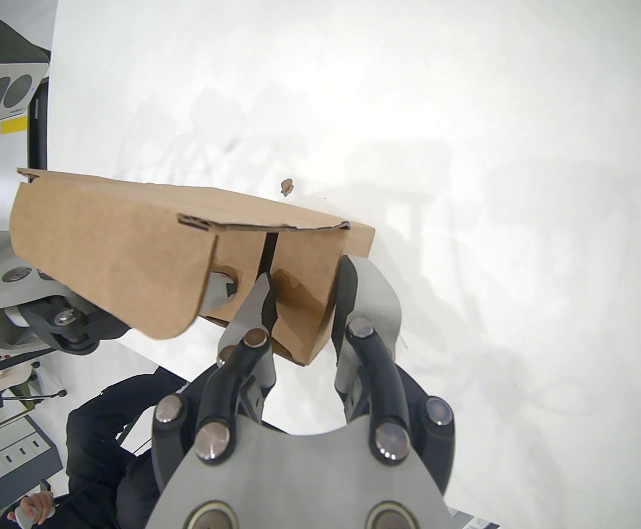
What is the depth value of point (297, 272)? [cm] It's roughly 12 centimeters from the lens.
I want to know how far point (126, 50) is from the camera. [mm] Maybe 237 millimeters.
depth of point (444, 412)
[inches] Looks like 3 inches.
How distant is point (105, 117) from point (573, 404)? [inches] Around 20 inches.
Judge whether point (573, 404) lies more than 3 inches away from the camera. yes
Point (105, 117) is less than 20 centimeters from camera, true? no
